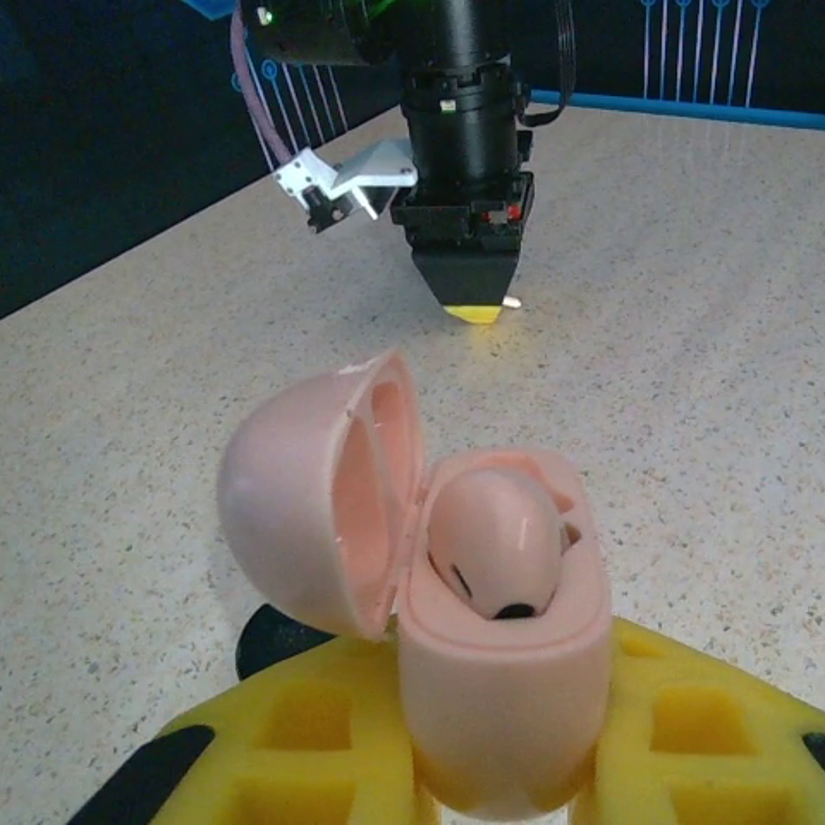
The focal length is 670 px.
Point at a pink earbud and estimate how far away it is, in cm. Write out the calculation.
Position in the image: (499, 540)
Edges: (498, 468), (498, 617)
Apparent size = 617 − 468 = 149 px
Actual size ≈ 1.4 cm
Depth = focal length × actual size ÷ apparent size = 670 × 1.4 ÷ 149 = 6.3 cm
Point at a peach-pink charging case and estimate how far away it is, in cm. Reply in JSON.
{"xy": [327, 488], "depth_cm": 5.4}
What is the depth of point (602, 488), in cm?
31.4
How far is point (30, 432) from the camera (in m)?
0.404
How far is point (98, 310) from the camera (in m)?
0.507
